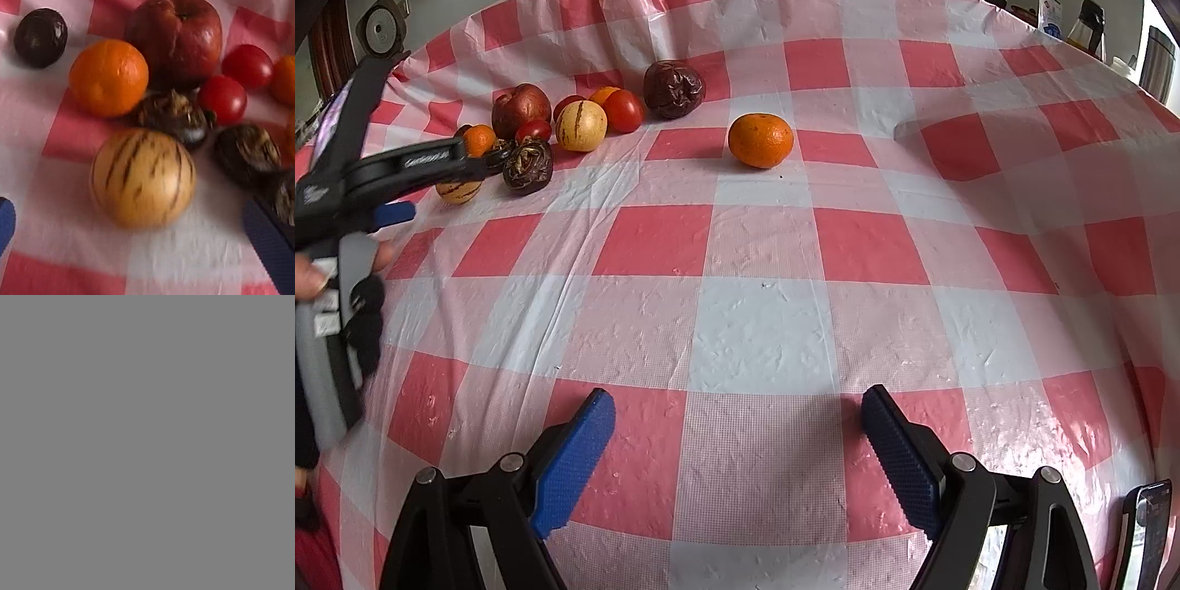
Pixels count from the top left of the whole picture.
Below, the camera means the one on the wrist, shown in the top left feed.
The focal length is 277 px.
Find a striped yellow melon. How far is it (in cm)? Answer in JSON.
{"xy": [142, 178], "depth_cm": 10.0}
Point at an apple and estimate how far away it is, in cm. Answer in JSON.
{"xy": [176, 38], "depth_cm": 15.3}
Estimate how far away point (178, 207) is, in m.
0.10
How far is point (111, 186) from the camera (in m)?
0.10
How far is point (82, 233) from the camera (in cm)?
12.3
